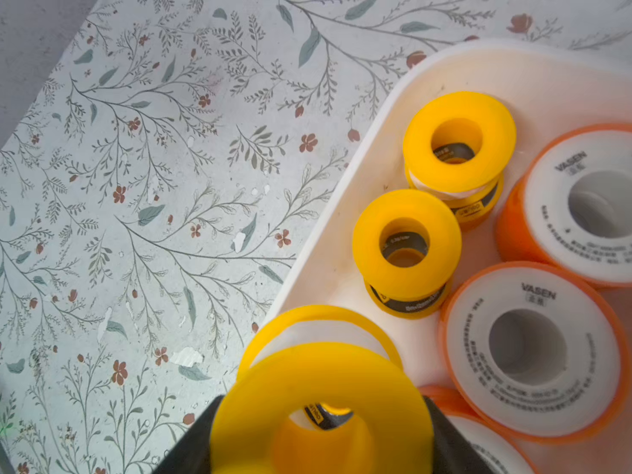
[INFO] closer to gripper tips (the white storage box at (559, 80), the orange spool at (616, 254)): the orange spool
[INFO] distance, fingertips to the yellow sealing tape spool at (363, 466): 0.8 inches
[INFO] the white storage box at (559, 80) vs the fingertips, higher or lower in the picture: higher
